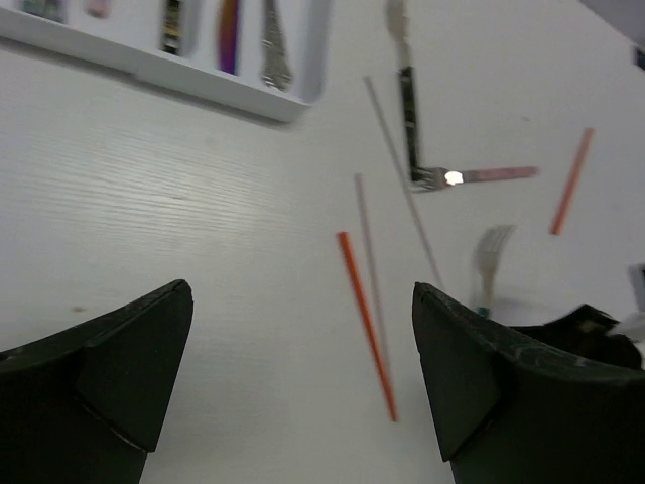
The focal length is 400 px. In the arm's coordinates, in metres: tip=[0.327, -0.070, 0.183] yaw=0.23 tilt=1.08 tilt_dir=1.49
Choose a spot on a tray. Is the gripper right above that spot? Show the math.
Tray: pixel (93, 35)
Spot straight below the gripper: (194, 289)
Error right in the picture ≈ -0.078 m
Error up in the picture ≈ 0.154 m
Picture right, in the arm's axes = (cos(yaw), sin(yaw)) = (cos(0.23), sin(0.23)) = (0.974, 0.228)
Picture up, in the arm's axes = (-sin(yaw), cos(yaw)) = (-0.228, 0.974)
Move = error right * picture right + error up * picture up = -0.078 * (0.974, 0.228) + 0.154 * (-0.228, 0.974) = (-0.111, 0.132) m
Goal = tip + move = (0.327, -0.070) + (-0.111, 0.132) = (0.216, 0.062) m
Distance to move = sqrt((-0.111)^2 + 0.132^2) = 0.172 m
Lined up (within 0.02 m)? 0.172 >= 0.02, so no
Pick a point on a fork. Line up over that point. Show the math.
Fork: pixel (494, 241)
Spot straight below the gripper: (194, 289)
Error right in the picture ≈ 0.339 m
Error up in the picture ≈ 0.057 m
Picture right, in the arm's axes = (cos(yaw), sin(yaw)) = (cos(0.23), sin(0.23)) = (0.974, 0.228)
Picture up, in the arm's axes = (-sin(yaw), cos(yaw)) = (-0.228, 0.974)
Move = error right * picture right + error up * picture up = 0.339 * (0.974, 0.228) + 0.057 * (-0.228, 0.974) = (0.317, 0.133) m
Goal = tip + move = (0.327, -0.070) + (0.317, 0.133) = (0.644, 0.063) m
Distance to move = sqrt(0.317^2 + 0.133^2) = 0.344 m
Already lined up (within 0.02 m)? 0.344 >= 0.02, so no
